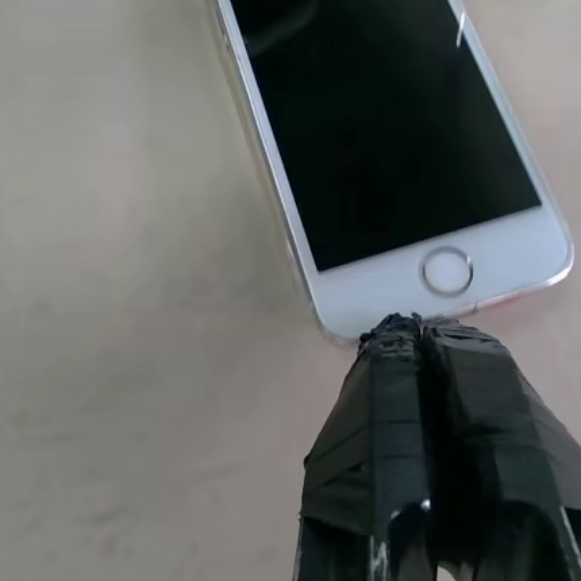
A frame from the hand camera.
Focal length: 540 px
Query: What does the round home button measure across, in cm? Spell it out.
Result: One centimetre
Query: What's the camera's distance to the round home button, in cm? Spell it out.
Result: Twelve centimetres
